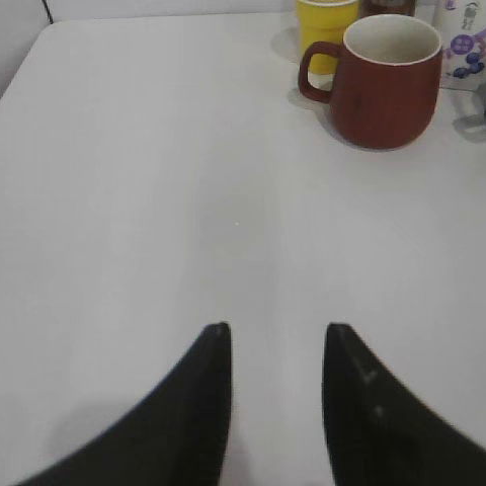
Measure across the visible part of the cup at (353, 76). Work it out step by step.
Physical span ≈ 12.5 cm
Opposite edges: (300, 70), (438, 88)
Span in pixels = √((438 - 300)² + (88 - 70)²) = 139 px
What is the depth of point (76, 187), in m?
0.41
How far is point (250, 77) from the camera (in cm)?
51.3
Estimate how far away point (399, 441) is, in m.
0.07
